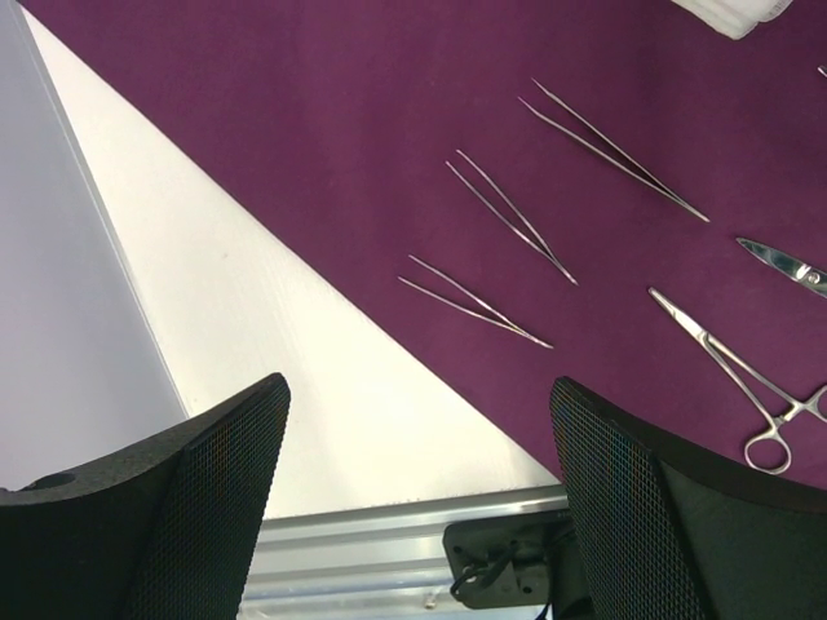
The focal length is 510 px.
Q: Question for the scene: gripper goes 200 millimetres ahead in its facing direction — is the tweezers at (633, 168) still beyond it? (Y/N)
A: N
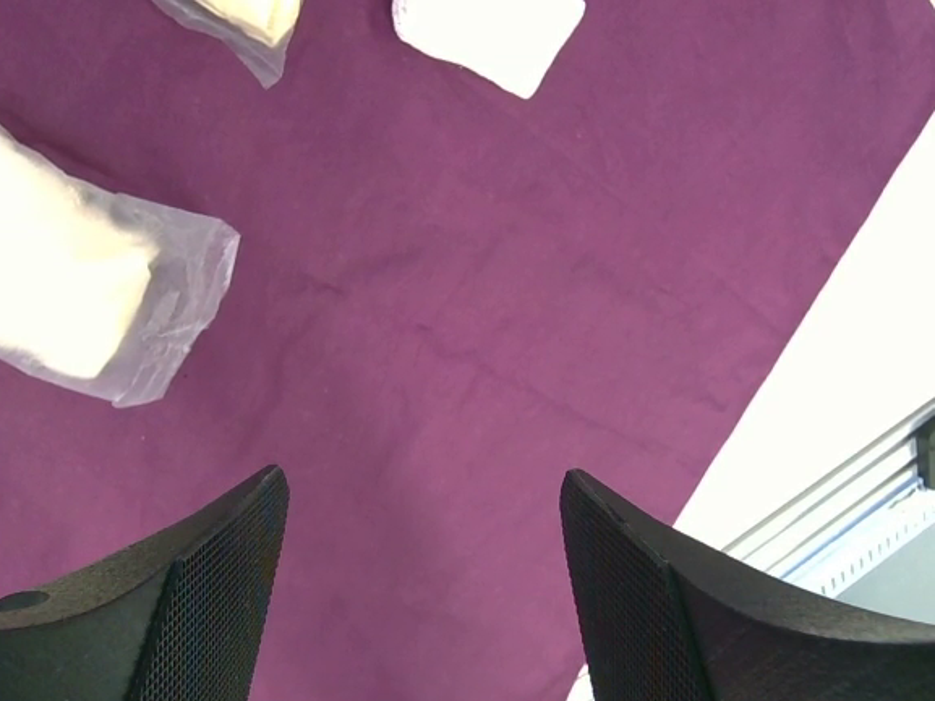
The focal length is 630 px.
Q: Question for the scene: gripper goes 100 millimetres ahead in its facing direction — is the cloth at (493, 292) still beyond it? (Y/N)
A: Y
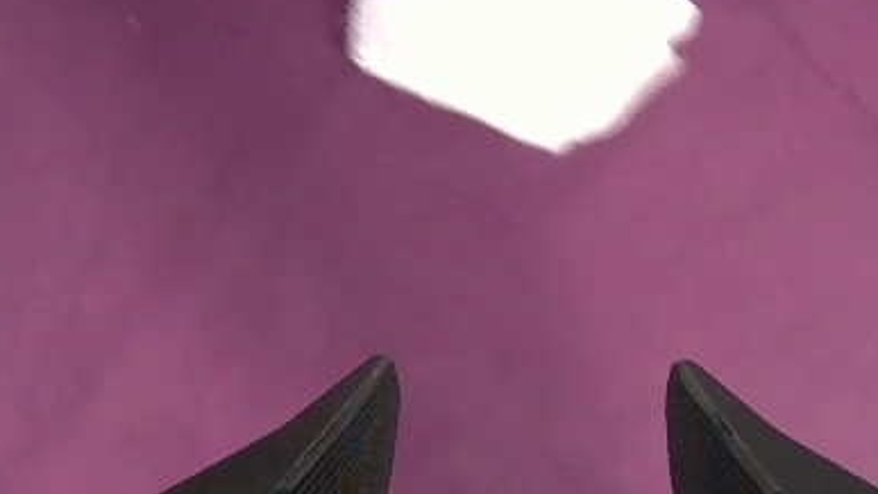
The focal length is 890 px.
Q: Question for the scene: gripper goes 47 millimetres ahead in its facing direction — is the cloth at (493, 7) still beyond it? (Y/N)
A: Y
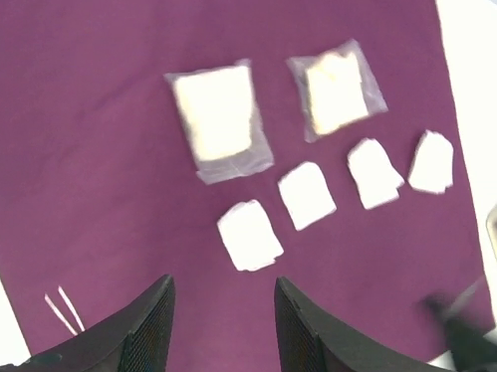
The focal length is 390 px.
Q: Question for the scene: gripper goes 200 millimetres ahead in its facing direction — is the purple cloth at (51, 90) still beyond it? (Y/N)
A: Y
